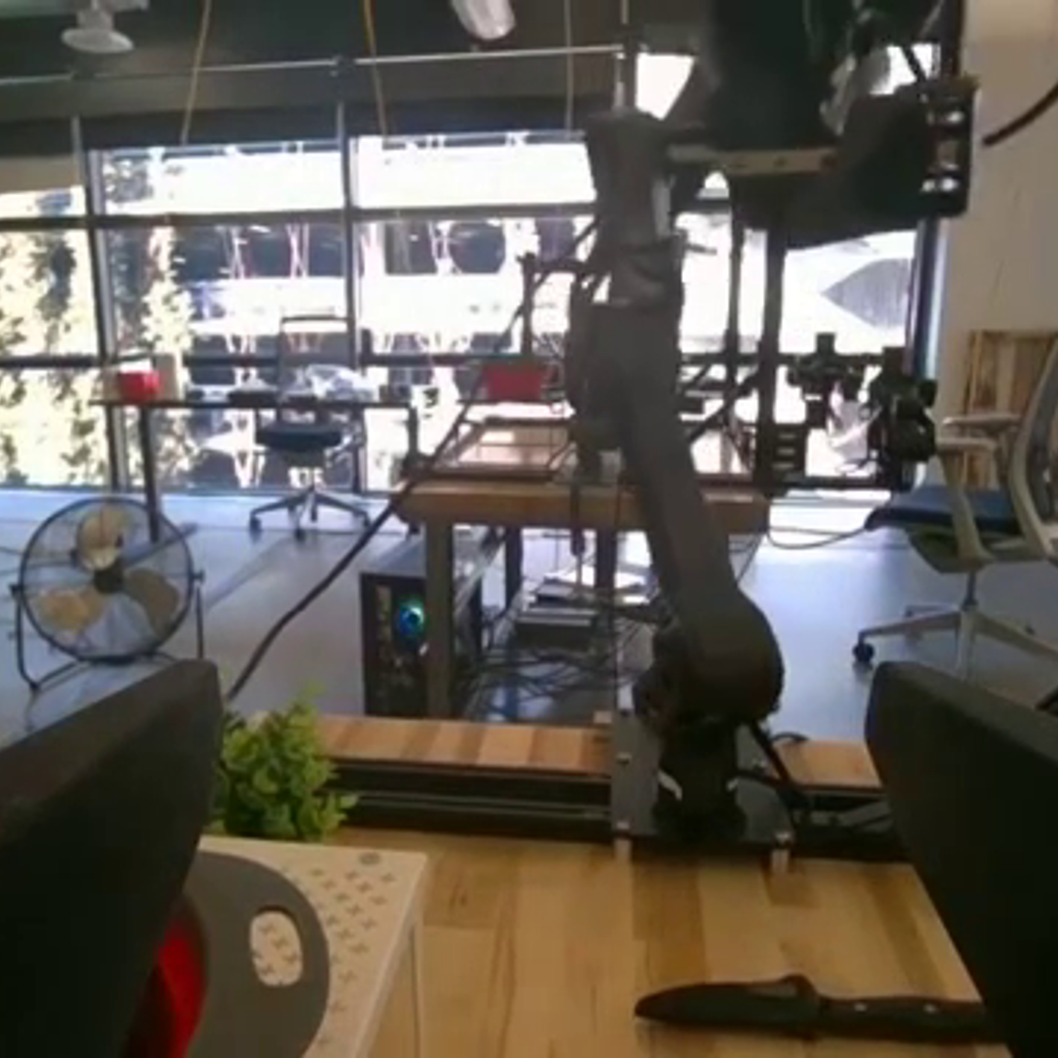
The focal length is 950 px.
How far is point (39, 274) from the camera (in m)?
4.77
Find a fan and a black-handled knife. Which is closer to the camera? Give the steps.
Fan: at (107, 577), depth ≈ 311.5 cm
Black-handled knife: at (780, 1009), depth ≈ 50.3 cm
Comparison: 50.3 < 311.5
Closer to the camera: black-handled knife
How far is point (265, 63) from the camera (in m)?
4.42
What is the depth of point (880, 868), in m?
0.65
